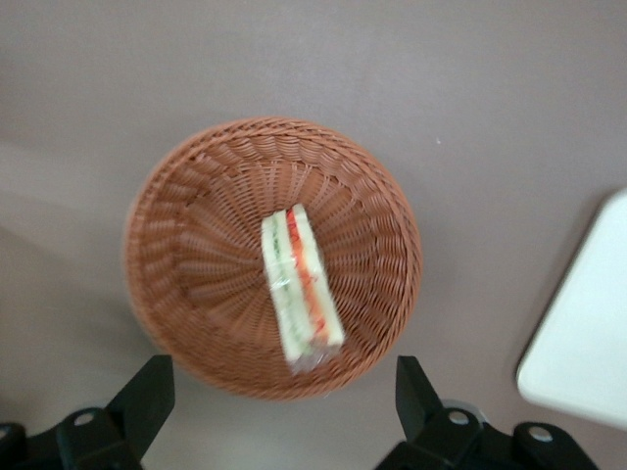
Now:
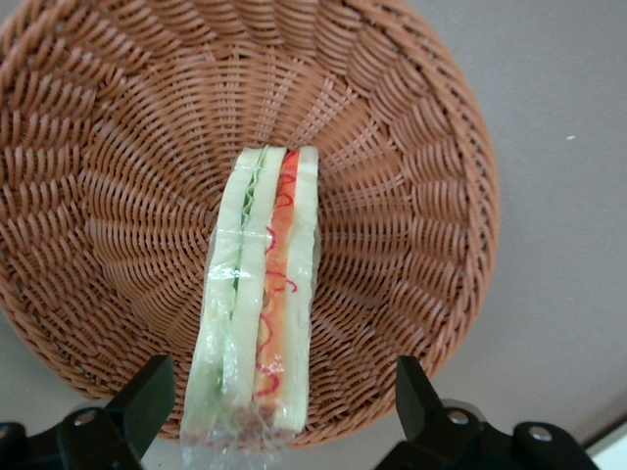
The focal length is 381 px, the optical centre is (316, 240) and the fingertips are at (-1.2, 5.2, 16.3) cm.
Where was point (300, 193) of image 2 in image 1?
[301, 231]
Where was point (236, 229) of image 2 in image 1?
[276, 262]
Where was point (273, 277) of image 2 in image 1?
[303, 278]
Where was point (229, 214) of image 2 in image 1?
[269, 256]
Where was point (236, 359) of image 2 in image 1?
[300, 320]
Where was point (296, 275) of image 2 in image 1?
[313, 273]
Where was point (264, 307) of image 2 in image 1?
[304, 293]
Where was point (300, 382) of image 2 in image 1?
[334, 321]
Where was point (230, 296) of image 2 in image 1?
[286, 294]
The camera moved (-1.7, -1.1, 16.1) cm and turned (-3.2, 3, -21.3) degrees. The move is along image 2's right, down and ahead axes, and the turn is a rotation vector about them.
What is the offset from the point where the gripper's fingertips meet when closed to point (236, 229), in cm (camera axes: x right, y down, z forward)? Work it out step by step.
In image 1: (276, 262)
Lens distortion: small
With the camera's turn undone = (276, 262) rotated by (3.2, -3, 21.3) degrees = (255, 221)
Parallax in x = 255 - 236 = 19 px
Pixels from centre = 255 - 316 = -61 px
Depth = (focal length * move right - pixels from centre * move ahead) / parallax = (381 * (-1.7) - (-61) * 16.1) / 19 = (-647.7 - (-982.1)) / 19 = 334.4 / 19 = 17.6 cm
Right of the camera = (x - centre x) * depth / focal length = (236 - 316) * 17.6 / 381 = -3.7 cm
Down from the camera = (y - centre y) * depth / focal length = (229 - 240) * 17.6 / 381 = -0.5 cm
From the fingertips = (right, down, depth) - fingertips = (-3.7, -0.5, 17.6) - (-1.2, 5.2, 16.3) = (-2.5, -5.7, 1.3) cm
Between the fingers? no
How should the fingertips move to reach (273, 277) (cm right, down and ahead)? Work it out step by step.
In image 1: (303, 278)
Lens distortion: small
With the camera's turn undone = (303, 278) rotated by (3.2, -3, 21.3) degrees = (274, 246)
Parallax in y = 246 - 277 = -31 px
Pixels from centre = 246 - 240 = 6 px
Depth = (focal length * move down - pixels from centre * move ahead) / parallax = (381 * (-1.1) - 6 * 16.1) / (-31) = (-419.1 - 96.6) / (-31) = -515.7 / (-31) = 16.6 cm
Right of the camera = (x - centre x) * depth / focal length = (273 - 316) * 16.6 / 381 = -1.9 cm
Down from the camera = (y - centre y) * depth / focal length = (277 - 240) * 16.6 / 381 = 1.6 cm
From the fingertips = (right, down, depth) - fingertips = (-1.9, 1.6, 16.6) - (-1.2, 5.2, 16.3) = (-0.7, -3.6, 0.3) cm
Between the fingers? no
